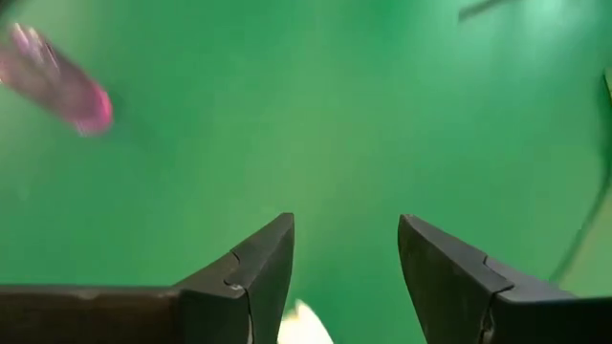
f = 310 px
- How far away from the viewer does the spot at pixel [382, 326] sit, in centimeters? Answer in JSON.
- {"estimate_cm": 23.5}
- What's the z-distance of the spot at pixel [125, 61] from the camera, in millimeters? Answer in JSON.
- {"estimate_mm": 300}
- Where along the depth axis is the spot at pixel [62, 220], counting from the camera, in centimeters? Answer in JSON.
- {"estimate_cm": 25.7}
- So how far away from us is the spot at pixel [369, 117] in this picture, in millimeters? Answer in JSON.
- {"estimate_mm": 284}
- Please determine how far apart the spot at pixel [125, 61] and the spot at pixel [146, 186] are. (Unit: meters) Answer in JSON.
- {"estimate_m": 0.132}
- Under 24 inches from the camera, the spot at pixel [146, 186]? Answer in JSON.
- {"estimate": true}
